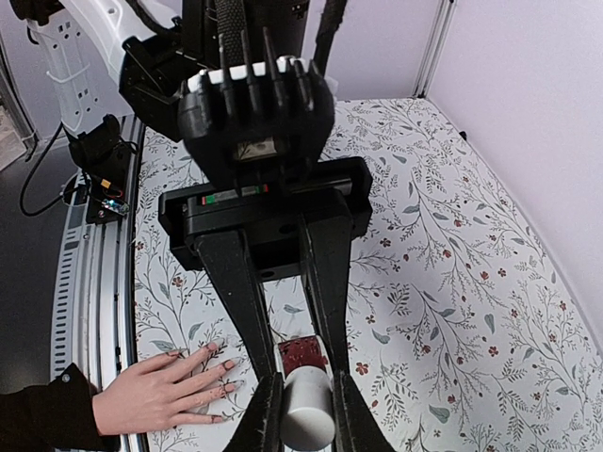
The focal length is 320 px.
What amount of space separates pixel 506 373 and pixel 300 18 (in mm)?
483

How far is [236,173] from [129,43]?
0.186 meters

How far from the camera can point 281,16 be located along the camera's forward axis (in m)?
0.130

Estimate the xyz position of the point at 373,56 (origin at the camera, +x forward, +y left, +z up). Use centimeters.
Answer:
(71.3, -17.7, 41.5)

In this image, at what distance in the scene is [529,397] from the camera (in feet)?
1.096

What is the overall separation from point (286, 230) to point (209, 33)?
0.116m

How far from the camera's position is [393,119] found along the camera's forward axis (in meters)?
0.693

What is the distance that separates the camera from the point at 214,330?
0.384 meters

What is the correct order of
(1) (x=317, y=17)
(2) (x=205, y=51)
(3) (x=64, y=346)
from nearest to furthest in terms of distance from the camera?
(2) (x=205, y=51) → (3) (x=64, y=346) → (1) (x=317, y=17)

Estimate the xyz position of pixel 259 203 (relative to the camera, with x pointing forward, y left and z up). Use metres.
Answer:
(0.133, 0.018, 0.008)

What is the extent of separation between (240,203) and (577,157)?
0.595m

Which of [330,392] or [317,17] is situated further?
[317,17]

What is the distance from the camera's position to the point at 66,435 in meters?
0.236

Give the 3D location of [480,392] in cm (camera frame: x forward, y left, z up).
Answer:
(34.5, -23.8, -22.6)

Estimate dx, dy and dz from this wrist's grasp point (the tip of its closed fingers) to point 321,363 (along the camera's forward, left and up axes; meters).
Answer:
(0.019, -0.006, 0.000)

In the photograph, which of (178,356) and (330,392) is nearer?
(330,392)

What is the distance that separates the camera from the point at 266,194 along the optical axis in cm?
13.6

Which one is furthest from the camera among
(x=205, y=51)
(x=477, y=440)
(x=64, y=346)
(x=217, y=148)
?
(x=64, y=346)

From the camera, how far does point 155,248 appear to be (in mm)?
449

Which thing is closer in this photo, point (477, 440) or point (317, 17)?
point (477, 440)

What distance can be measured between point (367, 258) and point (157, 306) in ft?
1.005

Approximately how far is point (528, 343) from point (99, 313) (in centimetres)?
63.6

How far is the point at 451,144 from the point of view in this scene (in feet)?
2.154

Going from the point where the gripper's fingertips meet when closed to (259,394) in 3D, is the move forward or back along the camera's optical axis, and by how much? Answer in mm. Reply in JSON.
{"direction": "back", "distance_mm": 17}

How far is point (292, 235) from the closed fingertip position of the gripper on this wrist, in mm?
68

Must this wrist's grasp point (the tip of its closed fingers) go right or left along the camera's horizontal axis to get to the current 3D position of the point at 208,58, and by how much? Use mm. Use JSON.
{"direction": "left", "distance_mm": 56}

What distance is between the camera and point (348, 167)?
14.5 cm
